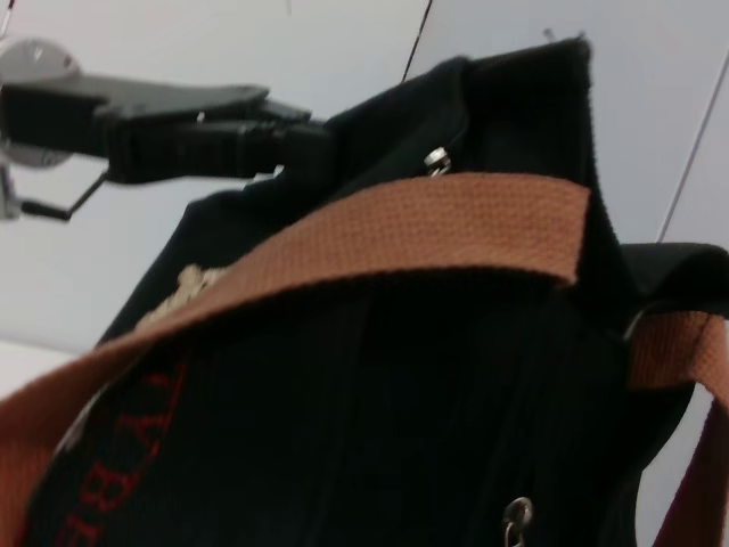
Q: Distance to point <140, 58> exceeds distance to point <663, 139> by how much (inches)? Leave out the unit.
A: 4.2
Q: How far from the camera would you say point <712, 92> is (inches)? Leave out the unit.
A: 22.5
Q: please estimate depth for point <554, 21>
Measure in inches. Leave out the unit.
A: 26.6
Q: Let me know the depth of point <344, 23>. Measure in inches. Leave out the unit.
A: 31.0
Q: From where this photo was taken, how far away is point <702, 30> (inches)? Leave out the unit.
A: 22.9
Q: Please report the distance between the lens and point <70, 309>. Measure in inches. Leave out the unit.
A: 29.2
